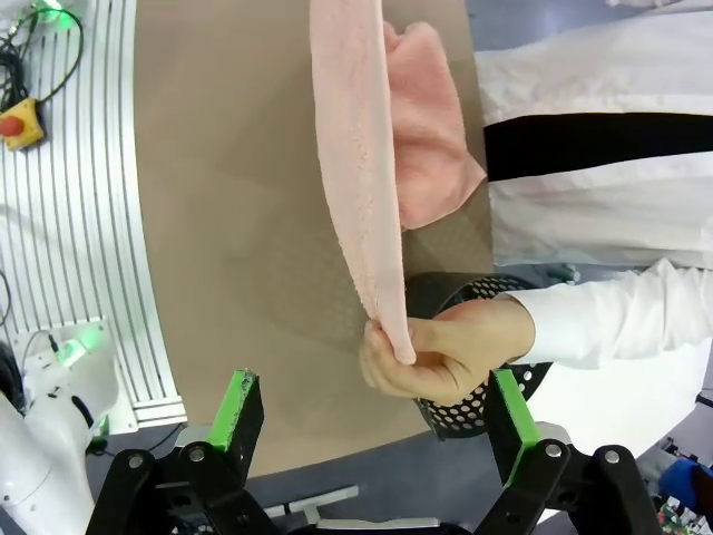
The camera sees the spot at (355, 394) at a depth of 0.694 m.
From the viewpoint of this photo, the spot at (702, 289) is 0.358 m away.
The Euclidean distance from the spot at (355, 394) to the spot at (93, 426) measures 0.464 m.
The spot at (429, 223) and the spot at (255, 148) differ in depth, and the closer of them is the spot at (255, 148).
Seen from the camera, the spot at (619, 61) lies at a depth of 0.407 m.
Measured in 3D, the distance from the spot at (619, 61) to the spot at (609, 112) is 0.075 m.
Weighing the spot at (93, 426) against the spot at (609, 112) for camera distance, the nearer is the spot at (609, 112).
